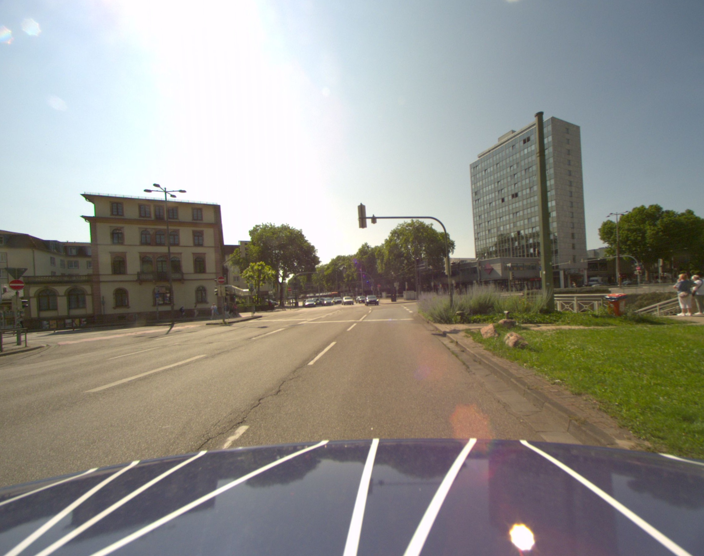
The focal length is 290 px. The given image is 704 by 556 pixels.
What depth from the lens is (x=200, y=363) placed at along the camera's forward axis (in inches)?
312

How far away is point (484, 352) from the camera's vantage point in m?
6.68

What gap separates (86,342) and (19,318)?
33255 millimetres

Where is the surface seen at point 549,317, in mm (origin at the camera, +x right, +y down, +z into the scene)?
(7393, 1484, 10022)

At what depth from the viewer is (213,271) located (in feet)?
141

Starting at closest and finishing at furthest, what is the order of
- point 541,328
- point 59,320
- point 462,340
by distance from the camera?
point 462,340 → point 541,328 → point 59,320

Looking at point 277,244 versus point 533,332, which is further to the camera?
point 277,244

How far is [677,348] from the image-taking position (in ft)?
15.4

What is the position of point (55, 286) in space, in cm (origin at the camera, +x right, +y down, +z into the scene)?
(-3479, 111, 3733)

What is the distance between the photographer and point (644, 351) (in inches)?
189

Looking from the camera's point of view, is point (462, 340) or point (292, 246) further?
point (292, 246)

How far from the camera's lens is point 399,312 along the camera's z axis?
73.2ft

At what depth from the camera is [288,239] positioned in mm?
64952

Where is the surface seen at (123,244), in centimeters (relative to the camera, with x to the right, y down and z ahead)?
(-2864, -405, 3949)

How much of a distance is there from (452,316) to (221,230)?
43.2m

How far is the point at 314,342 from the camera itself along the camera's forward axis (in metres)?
10.4

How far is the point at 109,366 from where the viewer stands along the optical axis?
344 inches

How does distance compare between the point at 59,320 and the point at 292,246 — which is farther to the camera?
the point at 292,246

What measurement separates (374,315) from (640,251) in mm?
87183

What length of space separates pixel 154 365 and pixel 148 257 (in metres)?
39.3

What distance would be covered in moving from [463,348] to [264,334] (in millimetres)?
9515

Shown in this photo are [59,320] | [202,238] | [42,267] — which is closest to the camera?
[59,320]

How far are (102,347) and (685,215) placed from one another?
354 ft
